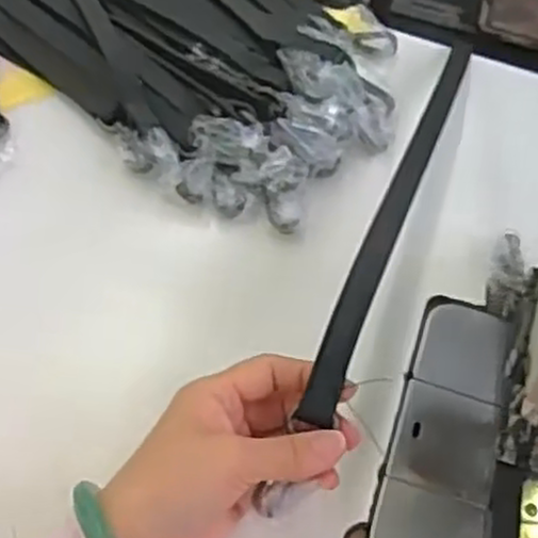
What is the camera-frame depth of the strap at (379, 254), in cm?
44.1
